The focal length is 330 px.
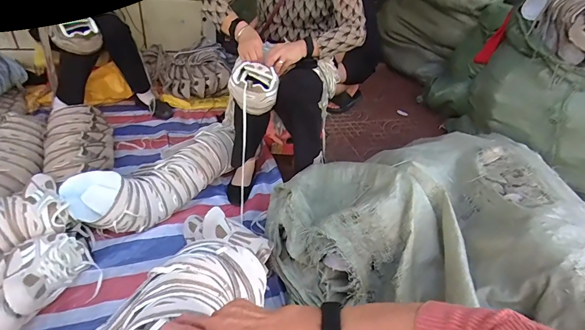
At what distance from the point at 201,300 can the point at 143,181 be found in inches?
25.65

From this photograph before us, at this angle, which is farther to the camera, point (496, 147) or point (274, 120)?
point (274, 120)

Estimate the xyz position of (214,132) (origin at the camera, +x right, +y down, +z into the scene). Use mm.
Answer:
(-295, -122, 1253)

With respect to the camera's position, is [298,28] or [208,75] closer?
[298,28]

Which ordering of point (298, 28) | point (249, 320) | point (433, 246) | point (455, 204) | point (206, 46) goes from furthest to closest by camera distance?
point (206, 46)
point (298, 28)
point (455, 204)
point (433, 246)
point (249, 320)

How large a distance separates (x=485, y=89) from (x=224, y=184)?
1.12 meters

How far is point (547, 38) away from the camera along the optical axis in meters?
1.16

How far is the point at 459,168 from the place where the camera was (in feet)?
3.46

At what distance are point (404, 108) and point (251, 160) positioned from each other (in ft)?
3.61

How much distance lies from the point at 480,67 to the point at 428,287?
122.6 centimetres

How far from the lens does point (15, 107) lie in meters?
1.38

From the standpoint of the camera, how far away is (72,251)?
872mm

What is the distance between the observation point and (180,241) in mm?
1059

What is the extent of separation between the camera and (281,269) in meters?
0.91

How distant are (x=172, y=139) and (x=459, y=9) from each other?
1.51 meters

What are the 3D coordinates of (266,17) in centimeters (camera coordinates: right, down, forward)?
(-8.8, -49.0, 110.6)

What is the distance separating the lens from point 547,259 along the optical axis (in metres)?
0.70

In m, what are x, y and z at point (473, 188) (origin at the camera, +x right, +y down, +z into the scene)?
(0.532, 0.070, 0.975)

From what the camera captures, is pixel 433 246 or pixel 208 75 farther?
pixel 208 75

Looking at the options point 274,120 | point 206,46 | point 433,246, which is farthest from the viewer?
point 206,46

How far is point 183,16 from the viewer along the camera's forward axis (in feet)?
5.65

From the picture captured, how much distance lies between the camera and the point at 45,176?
1.00 m

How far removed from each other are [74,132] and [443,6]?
175.8 centimetres
